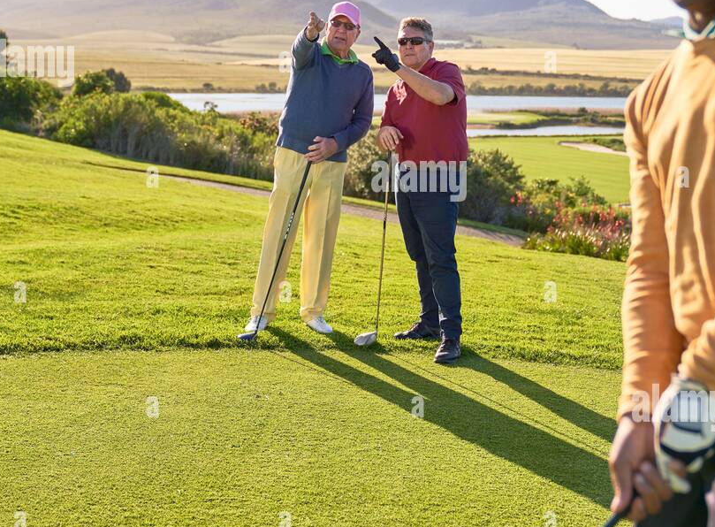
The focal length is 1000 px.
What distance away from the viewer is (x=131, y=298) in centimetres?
809

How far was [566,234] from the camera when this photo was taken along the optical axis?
14577 mm

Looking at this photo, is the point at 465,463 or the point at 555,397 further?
the point at 555,397

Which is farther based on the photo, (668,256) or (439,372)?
(439,372)

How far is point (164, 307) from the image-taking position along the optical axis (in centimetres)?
762

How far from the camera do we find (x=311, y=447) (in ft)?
15.5

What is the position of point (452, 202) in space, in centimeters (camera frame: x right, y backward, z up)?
(64, -665, 40)

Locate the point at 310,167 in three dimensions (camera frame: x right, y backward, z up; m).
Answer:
(-0.32, -6.94, 0.66)

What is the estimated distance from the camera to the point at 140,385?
5757 millimetres

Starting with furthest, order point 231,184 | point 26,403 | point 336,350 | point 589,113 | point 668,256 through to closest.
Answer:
point 589,113 > point 231,184 > point 336,350 > point 26,403 > point 668,256

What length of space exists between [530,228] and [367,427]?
48.3ft

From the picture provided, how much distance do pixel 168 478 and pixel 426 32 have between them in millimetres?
3564

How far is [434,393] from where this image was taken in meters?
5.72

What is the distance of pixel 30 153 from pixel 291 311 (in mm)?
14782

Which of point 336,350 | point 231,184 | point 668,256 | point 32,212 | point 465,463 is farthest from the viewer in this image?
point 231,184

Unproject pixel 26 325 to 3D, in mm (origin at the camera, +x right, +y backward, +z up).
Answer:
(-2233, -6976, -418)

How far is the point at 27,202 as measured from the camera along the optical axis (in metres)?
13.2

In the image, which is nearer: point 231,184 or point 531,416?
point 531,416

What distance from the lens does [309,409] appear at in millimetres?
5286

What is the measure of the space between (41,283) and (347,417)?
4.20m

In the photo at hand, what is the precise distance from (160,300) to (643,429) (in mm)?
6336

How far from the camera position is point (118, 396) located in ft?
18.1

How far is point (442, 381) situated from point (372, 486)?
1.83 metres
